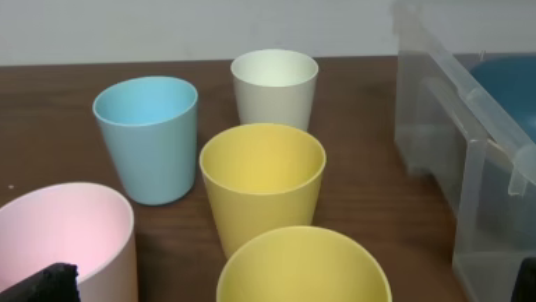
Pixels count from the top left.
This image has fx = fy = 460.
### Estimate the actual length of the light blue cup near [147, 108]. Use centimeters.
9.9 centimeters

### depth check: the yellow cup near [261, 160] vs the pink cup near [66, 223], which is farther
the yellow cup

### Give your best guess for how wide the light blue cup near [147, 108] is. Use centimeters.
6.6 centimeters

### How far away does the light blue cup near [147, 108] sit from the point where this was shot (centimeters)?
36.5 centimeters

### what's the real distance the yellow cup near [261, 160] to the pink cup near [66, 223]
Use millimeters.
128 millimeters

